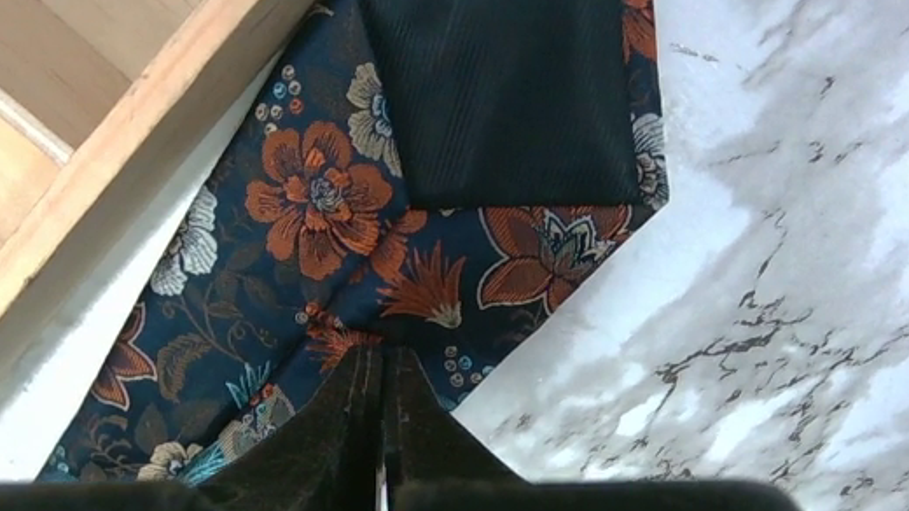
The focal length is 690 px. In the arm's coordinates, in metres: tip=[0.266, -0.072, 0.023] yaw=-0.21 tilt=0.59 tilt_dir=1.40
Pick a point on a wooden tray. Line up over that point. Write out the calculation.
Wooden tray: pixel (62, 13)
Going straight down, the gripper lands at: (386, 351)
Gap right in the picture ≈ -0.062 m
Gap up in the picture ≈ 0.074 m
Picture right, in the arm's axes = (cos(yaw), sin(yaw)) = (cos(-0.21), sin(-0.21)) = (0.978, -0.208)
Picture up, in the arm's axes = (-sin(yaw), cos(yaw)) = (0.208, 0.978)
Move = gap right × picture right + gap up × picture up = -0.062 × (0.978, -0.208) + 0.074 × (0.208, 0.978) = (-0.045, 0.085) m
Goal = tip + move = (0.266, -0.072) + (-0.045, 0.085) = (0.221, 0.013) m
Length of the move = √((-0.045)² + 0.085²) = 0.096 m
Lined up before moving (within 0.02 m)? 0.096 ≥ 0.02, so no
